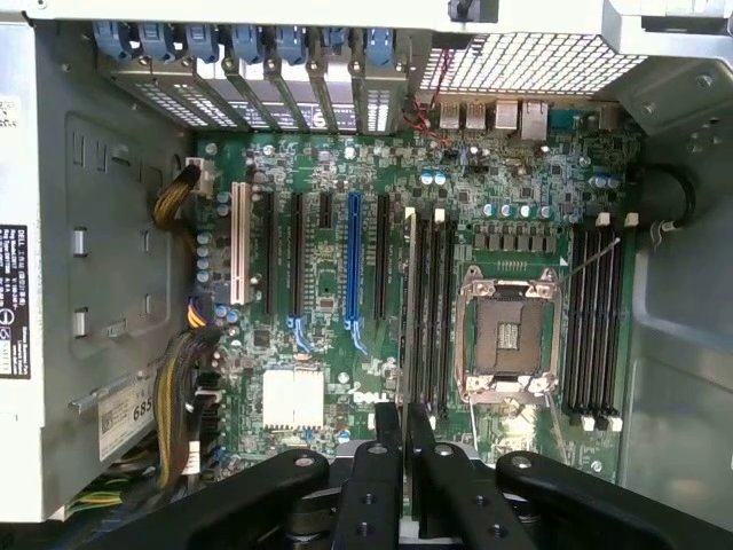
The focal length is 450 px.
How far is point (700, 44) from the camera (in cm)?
19.0
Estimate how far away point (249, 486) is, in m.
0.09
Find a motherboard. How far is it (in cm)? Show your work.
Pixel: (375, 298)
Edge pixels: (196, 291), (630, 296)
Size in the image = sqrt((630 - 196)**2 + (296 - 291)**2) = 434 px
Physical size ~ 32.1 cm
Distance = focal length * physical size / size in the image = 450 * 32.1 / 434 = 33.3 cm
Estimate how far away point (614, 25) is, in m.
0.18
